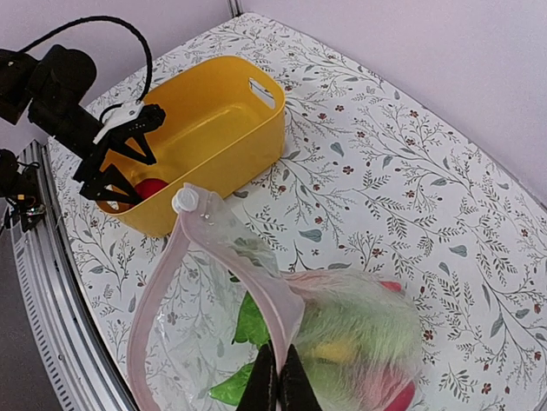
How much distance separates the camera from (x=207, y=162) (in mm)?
353

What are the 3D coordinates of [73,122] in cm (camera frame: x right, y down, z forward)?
(-25.5, -10.5, 30.8)

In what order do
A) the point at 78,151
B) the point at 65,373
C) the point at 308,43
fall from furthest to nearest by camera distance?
1. the point at 308,43
2. the point at 65,373
3. the point at 78,151

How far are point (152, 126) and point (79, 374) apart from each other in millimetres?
401

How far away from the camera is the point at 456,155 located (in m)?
0.450

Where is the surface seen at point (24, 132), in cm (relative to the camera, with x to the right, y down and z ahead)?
(-70.5, -20.5, 61.4)

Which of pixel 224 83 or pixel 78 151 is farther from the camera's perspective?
pixel 224 83

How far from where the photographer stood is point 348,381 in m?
0.265

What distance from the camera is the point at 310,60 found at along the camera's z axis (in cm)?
61.1

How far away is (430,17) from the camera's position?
379 mm

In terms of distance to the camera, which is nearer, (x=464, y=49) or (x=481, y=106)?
(x=464, y=49)

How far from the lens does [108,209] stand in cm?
37.4

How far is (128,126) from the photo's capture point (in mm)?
329

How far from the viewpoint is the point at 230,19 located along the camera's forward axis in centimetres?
82.5

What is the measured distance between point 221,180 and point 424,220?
0.997 ft

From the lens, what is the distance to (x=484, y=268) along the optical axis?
14.00 inches

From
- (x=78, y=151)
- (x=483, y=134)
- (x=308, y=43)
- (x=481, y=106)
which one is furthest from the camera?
(x=308, y=43)

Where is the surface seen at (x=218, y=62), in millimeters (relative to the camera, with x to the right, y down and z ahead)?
(-97, -251, 472)

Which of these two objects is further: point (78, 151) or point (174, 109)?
point (174, 109)

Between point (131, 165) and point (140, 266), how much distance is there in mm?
190

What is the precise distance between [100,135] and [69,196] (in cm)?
28.9

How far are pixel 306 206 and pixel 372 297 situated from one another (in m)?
0.173

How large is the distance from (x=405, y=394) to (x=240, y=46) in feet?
2.554
